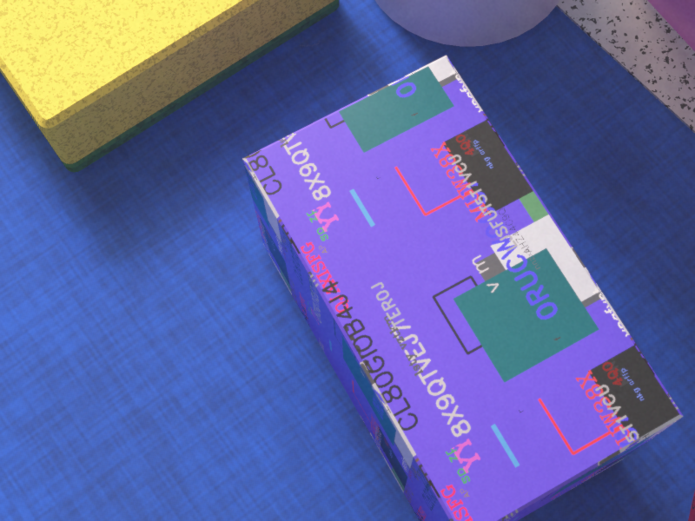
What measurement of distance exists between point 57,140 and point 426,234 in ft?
0.427

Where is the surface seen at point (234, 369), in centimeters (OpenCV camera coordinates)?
(-3.6, 3.4, 36.3)

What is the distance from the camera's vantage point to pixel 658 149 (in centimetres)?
38.5

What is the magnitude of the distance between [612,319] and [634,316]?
3.11 inches

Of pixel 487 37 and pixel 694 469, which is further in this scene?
pixel 487 37

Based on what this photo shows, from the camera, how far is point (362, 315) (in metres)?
0.293

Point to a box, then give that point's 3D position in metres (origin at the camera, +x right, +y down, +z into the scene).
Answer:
(452, 303), at (0.027, 0.011, 0.294)

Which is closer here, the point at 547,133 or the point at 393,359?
the point at 393,359

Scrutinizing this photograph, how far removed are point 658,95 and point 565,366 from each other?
14.1 cm

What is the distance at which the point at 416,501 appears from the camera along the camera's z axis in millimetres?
327

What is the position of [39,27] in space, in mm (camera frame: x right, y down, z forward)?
(-97, -73, 360)

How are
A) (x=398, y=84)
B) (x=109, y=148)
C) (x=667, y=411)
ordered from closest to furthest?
(x=667, y=411)
(x=398, y=84)
(x=109, y=148)

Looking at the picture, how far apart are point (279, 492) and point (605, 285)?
12.3 centimetres

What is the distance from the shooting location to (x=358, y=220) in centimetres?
30.1

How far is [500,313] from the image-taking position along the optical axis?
0.961 ft

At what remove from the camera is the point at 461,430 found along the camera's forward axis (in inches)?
11.17

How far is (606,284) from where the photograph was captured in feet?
1.216

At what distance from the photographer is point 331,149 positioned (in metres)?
0.308
